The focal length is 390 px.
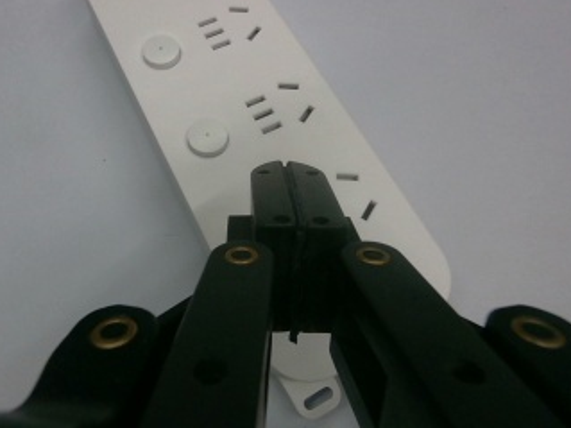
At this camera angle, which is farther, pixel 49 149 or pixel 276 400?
pixel 49 149

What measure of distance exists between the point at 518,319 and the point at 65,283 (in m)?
0.148

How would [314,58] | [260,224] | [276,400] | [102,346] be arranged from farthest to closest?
[314,58] > [276,400] > [260,224] > [102,346]

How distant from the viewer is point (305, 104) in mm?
147

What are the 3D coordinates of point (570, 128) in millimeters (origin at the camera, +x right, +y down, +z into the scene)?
(134, -41, 193)

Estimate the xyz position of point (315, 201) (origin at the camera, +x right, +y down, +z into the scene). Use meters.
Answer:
(0.007, -0.003, 0.093)

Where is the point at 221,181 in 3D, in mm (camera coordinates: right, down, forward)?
(-22, -11, 133)

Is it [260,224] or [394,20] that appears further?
[394,20]

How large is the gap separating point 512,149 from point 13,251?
0.726 ft

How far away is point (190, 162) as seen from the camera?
13.5cm

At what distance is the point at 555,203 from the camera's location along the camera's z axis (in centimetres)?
17.7

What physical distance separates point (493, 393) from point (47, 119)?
0.192 metres

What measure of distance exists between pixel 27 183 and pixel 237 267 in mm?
135

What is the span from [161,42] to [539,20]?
0.653 ft

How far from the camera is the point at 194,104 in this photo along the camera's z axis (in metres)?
0.142

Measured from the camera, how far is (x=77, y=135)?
0.553 feet

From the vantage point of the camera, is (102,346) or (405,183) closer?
(102,346)

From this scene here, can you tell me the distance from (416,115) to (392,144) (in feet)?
0.068

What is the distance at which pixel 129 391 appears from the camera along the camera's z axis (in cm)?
5.0

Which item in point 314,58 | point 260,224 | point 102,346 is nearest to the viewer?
point 102,346

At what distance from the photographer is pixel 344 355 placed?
0.079m

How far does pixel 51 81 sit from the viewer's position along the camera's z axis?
0.581 ft

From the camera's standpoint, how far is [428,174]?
0.177 metres
